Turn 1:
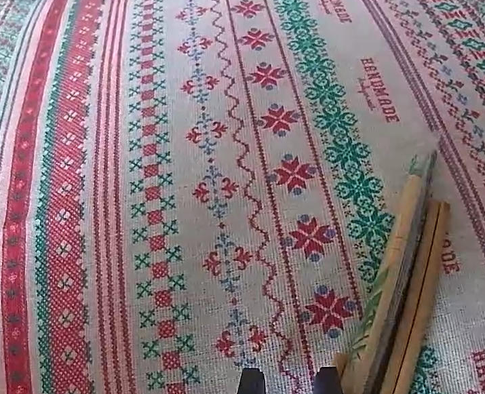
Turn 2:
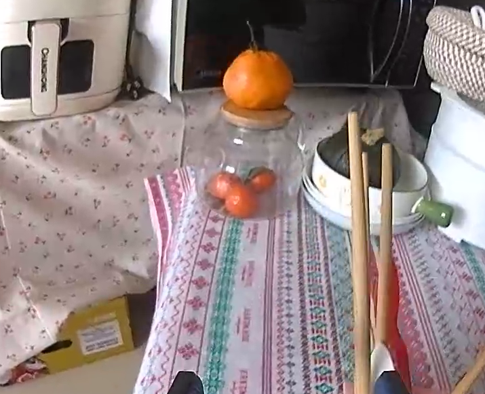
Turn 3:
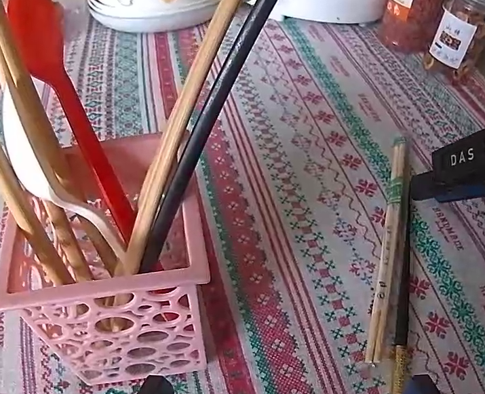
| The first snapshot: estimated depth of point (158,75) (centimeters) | 20.5 |
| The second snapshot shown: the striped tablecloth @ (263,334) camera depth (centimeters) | 36.4 |
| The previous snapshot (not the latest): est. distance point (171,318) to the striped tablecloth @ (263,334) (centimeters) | 8.8 |
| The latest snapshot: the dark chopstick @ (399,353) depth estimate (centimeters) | 21.3 |
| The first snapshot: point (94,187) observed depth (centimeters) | 17.6 |
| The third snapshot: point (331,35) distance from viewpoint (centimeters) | 46.9 |
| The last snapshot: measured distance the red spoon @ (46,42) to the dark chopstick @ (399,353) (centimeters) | 24.0 |
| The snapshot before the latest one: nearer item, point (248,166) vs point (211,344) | point (211,344) |
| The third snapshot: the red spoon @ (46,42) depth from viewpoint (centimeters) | 15.4 |
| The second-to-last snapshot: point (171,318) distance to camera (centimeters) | 37.3 |
